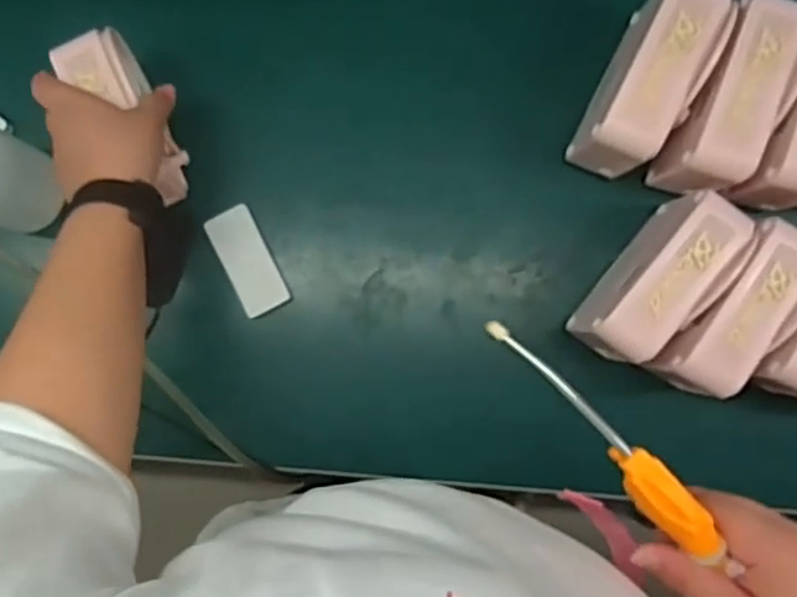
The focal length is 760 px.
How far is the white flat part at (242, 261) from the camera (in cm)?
65.5
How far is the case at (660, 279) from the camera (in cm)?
58.0
